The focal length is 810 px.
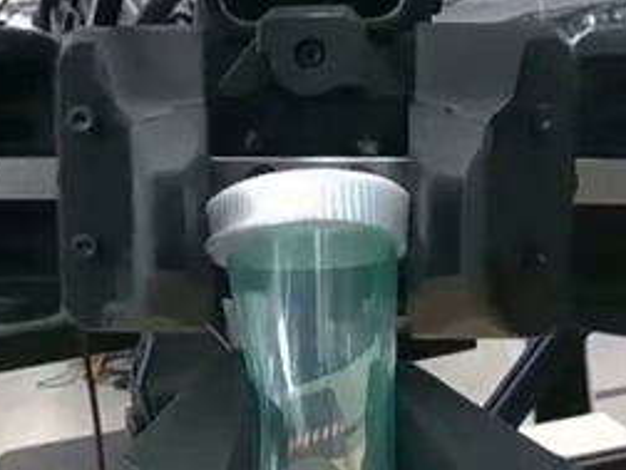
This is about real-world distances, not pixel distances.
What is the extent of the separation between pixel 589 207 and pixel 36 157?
11.6cm

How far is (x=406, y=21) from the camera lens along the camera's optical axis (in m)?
0.18

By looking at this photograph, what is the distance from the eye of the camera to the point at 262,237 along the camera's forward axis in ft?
0.30

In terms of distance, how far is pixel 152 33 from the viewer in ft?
0.48

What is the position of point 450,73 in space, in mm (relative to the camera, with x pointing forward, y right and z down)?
(145, 24, -28)

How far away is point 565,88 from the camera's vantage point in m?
0.15

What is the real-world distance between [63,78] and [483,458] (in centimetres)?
10.3

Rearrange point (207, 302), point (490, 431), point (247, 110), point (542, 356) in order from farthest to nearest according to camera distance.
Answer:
1. point (542, 356)
2. point (247, 110)
3. point (207, 302)
4. point (490, 431)

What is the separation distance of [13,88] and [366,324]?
0.11 meters

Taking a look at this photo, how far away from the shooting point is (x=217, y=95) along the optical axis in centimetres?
17.0

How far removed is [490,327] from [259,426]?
0.193 ft

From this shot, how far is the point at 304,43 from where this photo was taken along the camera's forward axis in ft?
0.56

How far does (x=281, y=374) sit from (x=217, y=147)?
83mm

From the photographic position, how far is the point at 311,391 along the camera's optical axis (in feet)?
0.29

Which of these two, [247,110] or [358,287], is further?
[247,110]

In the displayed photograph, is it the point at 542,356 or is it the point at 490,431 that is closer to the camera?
the point at 490,431

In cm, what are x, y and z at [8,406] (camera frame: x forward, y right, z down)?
(342.1, -134.2, 75.4)

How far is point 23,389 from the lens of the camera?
363.0 cm

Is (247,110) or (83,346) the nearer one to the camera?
(247,110)

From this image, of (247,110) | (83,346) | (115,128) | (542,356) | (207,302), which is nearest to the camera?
(207,302)

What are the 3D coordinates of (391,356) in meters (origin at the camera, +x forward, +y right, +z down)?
(0.096, 0.009, 0.014)

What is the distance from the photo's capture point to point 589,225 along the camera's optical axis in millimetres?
173
